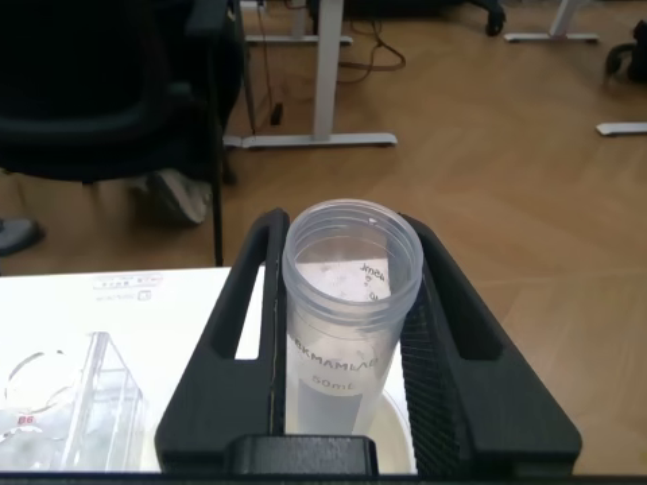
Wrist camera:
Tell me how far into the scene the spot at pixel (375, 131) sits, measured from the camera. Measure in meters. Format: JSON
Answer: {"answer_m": 1.769}
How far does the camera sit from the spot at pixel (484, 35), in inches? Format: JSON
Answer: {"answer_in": 97.7}
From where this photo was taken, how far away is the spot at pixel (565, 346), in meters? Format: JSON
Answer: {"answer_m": 1.130}
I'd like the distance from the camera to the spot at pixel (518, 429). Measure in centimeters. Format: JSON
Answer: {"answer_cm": 7.7}
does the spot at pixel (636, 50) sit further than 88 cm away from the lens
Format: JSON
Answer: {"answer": true}
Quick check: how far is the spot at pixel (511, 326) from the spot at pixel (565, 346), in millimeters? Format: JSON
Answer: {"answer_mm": 138}
